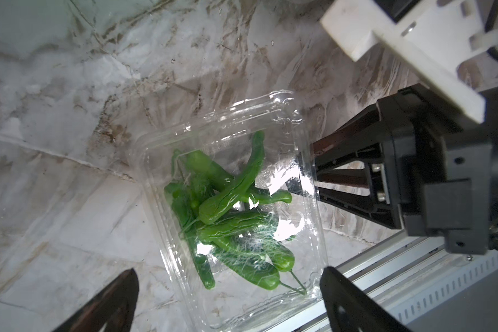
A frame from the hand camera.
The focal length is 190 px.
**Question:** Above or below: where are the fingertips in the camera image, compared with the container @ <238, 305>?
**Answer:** above

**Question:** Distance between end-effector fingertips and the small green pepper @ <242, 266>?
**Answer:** around 8.3 cm

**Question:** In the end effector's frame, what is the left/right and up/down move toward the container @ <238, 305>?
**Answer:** right: 0.9 cm, down: 15.6 cm

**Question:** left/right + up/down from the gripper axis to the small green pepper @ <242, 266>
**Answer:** right: 1.0 cm, down: 6.3 cm

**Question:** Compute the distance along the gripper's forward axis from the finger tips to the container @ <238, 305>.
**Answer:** around 7.3 cm

